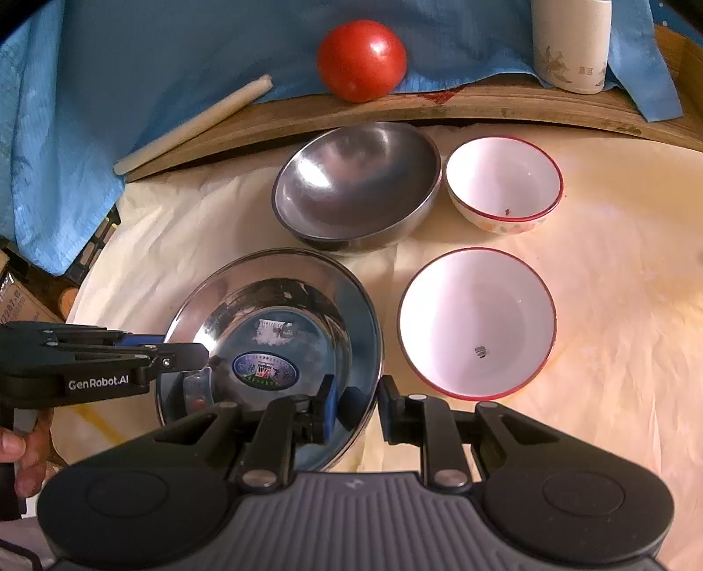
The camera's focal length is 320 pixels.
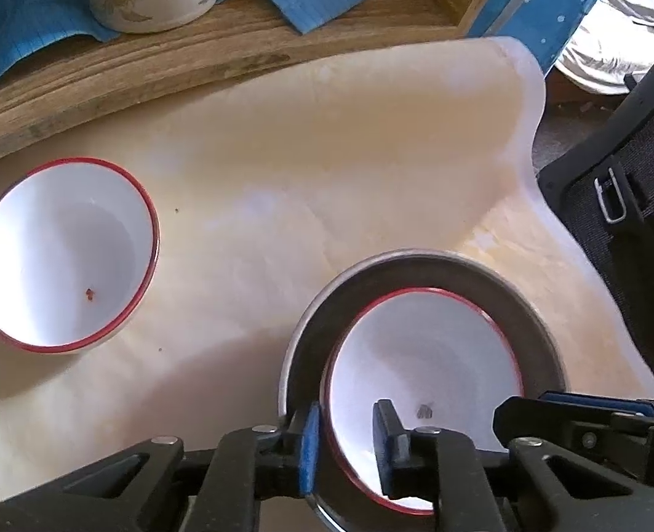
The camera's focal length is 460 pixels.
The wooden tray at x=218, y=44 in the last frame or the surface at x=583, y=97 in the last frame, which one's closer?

The wooden tray at x=218, y=44 in the last frame.

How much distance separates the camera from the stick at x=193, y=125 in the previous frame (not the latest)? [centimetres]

28.7 cm.

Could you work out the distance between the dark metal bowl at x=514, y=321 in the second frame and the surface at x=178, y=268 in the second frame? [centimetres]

15.5 cm.

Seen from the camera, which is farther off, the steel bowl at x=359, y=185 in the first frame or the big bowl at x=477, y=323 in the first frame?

The steel bowl.

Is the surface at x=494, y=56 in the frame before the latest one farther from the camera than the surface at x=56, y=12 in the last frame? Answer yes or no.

Yes.

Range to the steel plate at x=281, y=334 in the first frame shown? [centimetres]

19.4 cm.

